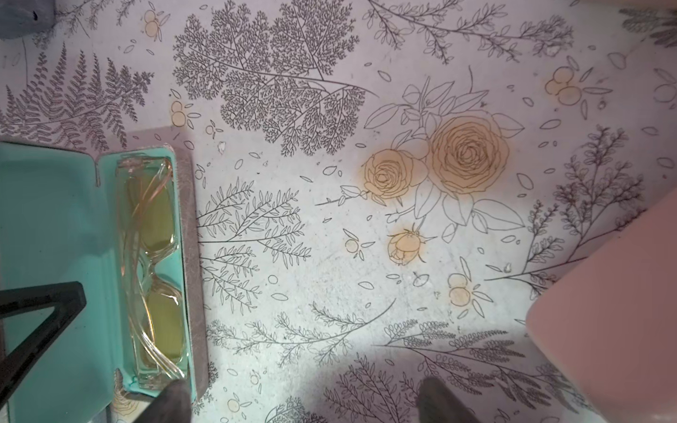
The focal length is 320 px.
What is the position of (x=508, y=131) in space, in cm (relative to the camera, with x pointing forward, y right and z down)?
(18.4, 9.0, -4.0)

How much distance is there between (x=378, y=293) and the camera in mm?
193

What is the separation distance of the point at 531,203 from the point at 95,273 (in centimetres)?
27.8

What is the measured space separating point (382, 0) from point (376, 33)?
0.017 metres

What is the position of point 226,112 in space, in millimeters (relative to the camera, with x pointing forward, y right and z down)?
(194, -71, -58)

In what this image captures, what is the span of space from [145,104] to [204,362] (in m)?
0.166

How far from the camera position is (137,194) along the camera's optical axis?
7.88 inches

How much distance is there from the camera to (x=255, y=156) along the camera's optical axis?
0.195 m

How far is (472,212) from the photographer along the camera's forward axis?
18.7cm

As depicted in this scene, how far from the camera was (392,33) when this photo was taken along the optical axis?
0.185 m

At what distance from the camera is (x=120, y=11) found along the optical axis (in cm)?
19.4

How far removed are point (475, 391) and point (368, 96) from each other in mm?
172

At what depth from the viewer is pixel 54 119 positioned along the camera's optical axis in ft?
0.660

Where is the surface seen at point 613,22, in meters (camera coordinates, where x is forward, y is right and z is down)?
(0.178, 0.136, -0.088)

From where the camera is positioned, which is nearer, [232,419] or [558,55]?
[558,55]

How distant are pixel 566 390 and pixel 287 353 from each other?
160mm

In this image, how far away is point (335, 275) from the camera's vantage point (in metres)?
0.194

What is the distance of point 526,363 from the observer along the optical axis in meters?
0.189

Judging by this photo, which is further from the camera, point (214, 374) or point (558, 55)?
point (214, 374)

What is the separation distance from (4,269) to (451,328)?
0.252 metres
